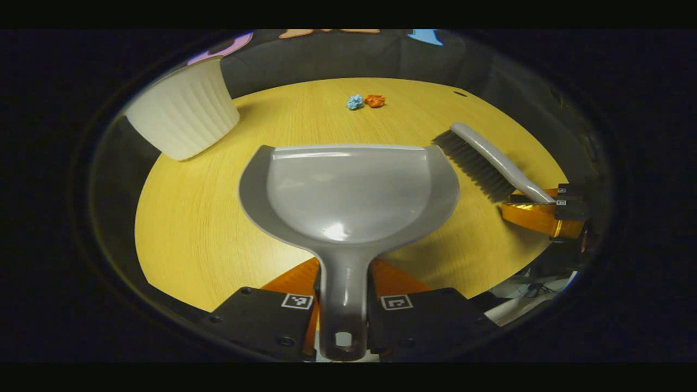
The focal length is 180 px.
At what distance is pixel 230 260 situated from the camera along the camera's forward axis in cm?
14.1

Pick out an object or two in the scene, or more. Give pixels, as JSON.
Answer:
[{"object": "broom", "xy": [490, 163]}, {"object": "white ribbed garbage bin", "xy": [179, 111]}, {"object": "orange scrap", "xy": [374, 100]}, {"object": "grey dustpan", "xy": [348, 193]}]

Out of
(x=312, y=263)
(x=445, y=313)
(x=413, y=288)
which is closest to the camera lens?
(x=445, y=313)

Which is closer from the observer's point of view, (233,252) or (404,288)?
(404,288)

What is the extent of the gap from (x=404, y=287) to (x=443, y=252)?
8.4 cm

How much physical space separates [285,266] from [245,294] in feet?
0.234

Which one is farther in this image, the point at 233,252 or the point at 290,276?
the point at 233,252

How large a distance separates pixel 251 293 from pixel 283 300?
2.0 cm

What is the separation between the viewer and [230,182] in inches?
7.71

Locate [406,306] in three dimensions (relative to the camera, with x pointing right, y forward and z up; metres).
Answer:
(0.029, 0.067, -0.059)

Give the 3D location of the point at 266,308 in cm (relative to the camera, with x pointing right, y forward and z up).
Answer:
(-3.9, 6.2, -6.0)

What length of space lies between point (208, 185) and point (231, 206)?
0.070 m

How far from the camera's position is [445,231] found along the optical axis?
16.1cm

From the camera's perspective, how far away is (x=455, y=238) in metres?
0.155

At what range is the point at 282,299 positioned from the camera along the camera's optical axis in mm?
71

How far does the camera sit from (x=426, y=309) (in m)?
0.061

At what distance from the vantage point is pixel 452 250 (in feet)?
0.487

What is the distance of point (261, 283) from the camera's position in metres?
0.131
